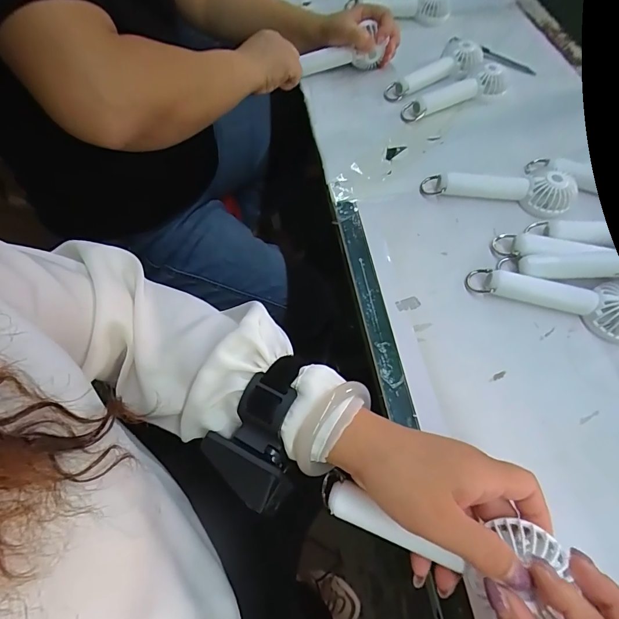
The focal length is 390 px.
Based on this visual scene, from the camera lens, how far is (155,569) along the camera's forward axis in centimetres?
20.2

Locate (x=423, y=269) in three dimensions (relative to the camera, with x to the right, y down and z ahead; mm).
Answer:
(118, -41, 404)

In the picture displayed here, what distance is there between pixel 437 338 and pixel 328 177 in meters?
0.230

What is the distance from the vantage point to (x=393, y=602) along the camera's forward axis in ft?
2.794

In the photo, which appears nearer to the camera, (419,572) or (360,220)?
(419,572)

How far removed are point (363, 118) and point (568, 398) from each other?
0.408m

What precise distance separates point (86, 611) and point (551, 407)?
1.156 feet

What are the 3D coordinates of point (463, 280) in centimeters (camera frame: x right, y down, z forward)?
(15.8, -3.0, 39.8)

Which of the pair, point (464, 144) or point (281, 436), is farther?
point (464, 144)

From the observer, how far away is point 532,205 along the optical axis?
43.1 cm

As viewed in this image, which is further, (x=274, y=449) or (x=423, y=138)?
(x=423, y=138)

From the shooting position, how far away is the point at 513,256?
1.317 ft

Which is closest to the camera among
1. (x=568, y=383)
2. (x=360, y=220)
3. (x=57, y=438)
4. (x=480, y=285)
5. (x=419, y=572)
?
(x=57, y=438)

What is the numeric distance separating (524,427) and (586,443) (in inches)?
1.96

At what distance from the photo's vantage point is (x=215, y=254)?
2.036ft

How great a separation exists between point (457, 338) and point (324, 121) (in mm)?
333

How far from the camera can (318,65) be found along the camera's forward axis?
0.551m

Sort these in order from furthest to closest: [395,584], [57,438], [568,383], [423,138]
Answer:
[395,584] → [423,138] → [568,383] → [57,438]

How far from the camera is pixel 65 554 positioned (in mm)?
163

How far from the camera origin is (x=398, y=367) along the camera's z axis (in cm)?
34.9

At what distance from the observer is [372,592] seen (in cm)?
87.5

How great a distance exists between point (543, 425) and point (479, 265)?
6.54 inches

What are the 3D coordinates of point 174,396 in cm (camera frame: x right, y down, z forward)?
(-10.3, 6.7, 29.7)
